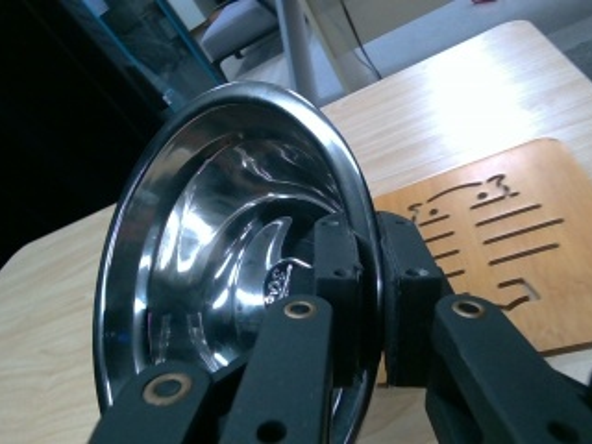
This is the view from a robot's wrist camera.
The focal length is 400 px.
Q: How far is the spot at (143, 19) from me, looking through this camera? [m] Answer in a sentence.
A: The spot at (143, 19) sits about 1.728 meters away.
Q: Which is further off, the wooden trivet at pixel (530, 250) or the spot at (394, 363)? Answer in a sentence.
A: I think the wooden trivet at pixel (530, 250).
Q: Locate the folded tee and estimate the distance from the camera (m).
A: I can't see the folded tee here.
